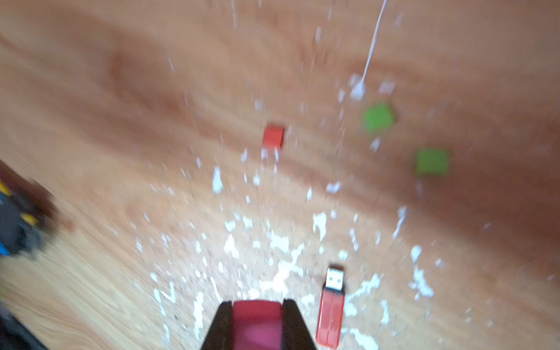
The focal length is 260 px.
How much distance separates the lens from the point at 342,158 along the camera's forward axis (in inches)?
8.61

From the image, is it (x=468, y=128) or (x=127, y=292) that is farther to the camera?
(x=127, y=292)

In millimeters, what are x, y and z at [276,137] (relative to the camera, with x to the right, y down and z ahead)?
(-4, -31, 224)

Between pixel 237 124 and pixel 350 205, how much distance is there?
0.388 feet

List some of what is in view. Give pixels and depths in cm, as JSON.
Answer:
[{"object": "pink cover", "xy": [257, 326], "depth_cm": 8.4}]

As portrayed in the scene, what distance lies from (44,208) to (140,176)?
12.9 cm

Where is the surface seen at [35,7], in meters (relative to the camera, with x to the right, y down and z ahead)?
(-0.307, -0.197, 0.293)

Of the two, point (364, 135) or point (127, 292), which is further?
point (127, 292)

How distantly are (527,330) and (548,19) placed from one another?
20.4cm

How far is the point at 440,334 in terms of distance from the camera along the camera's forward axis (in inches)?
7.86

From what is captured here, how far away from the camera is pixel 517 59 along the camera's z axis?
0.203m

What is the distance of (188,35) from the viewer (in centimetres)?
25.2

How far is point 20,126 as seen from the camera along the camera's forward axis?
0.284 meters

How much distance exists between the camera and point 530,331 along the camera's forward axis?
0.191 m

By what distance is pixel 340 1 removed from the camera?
8.99 inches

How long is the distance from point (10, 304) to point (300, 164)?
1.160 ft

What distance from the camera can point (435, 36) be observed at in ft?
0.700
